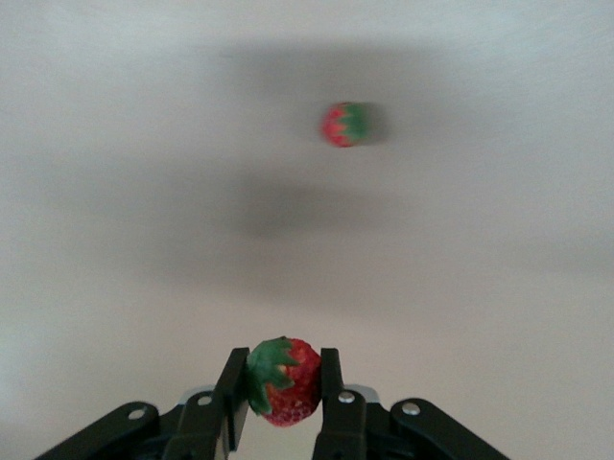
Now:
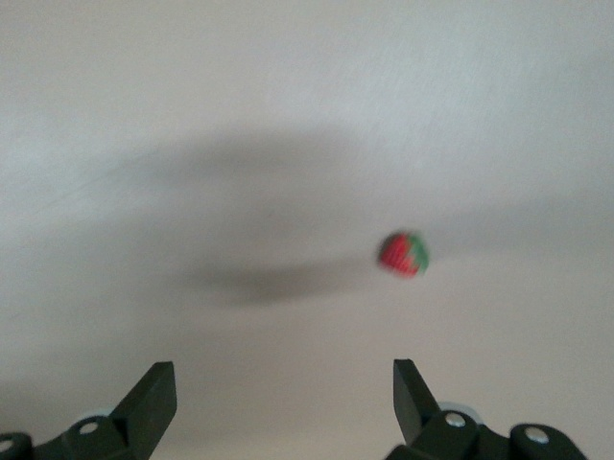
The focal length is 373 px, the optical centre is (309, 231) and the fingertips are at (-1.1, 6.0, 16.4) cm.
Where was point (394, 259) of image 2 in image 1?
[326, 128]
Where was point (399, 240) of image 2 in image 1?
[334, 111]
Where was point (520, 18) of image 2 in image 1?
out of view
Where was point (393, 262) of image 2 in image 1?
[325, 131]
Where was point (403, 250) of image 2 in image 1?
[334, 121]
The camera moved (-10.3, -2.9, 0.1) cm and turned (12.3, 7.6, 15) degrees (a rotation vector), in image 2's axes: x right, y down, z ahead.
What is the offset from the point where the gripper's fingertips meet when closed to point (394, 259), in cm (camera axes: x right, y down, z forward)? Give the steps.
In image 1: (326, 128)
Lens distortion: small
Corrected for the turn = (326, 128) rotated by (-12.3, -7.6, -15) degrees = (261, 215)
Shift in x = 261 - 394 = -133 px
Pixels from centre = 261 - 309 = -48 px
Depth = (focal length * move right - pixels from centre * move ahead) / shift = (373 * (-10.3) - (-48) * 0.1) / (-133) = (-3841.9 - (-4.8)) / (-133) = -3837.1 / (-133) = 28.9 cm
Right of the camera = (x - centre x) * depth / focal length = (394 - 309) * 28.9 / 373 = 6.6 cm
Down from the camera = (y - centre y) * depth / focal length = (259 - 231) * 28.9 / 373 = 2.2 cm
Offset = (right, down, depth) - fingertips = (6.6, 2.2, 28.9) - (-1.1, 6.0, 16.4) = (7.7, -3.8, 12.5) cm
If I closed now, would that point be between the fingertips? no
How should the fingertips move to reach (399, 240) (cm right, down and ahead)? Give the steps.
In image 1: (334, 111)
Lens distortion: small
Corrected for the turn = (334, 111) rotated by (-12.3, -7.6, -15) degrees = (264, 198)
Shift in x = 264 - 399 = -135 px
Pixels from centre = 264 - 309 = -45 px
Depth = (focal length * move right - pixels from centre * move ahead) / shift = (373 * (-10.3) - (-45) * 0.1) / (-135) = (-3841.9 - (-4.5)) / (-135) = -3837.4 / (-135) = 28.4 cm
Right of the camera = (x - centre x) * depth / focal length = (399 - 309) * 28.4 / 373 = 6.9 cm
Down from the camera = (y - centre y) * depth / focal length = (240 - 231) * 28.4 / 373 = 0.7 cm
Offset = (right, down, depth) - fingertips = (6.9, 0.7, 28.4) - (-1.1, 6.0, 16.4) = (8.0, -5.3, 12.0) cm
If I closed now, would that point be between the fingertips? no
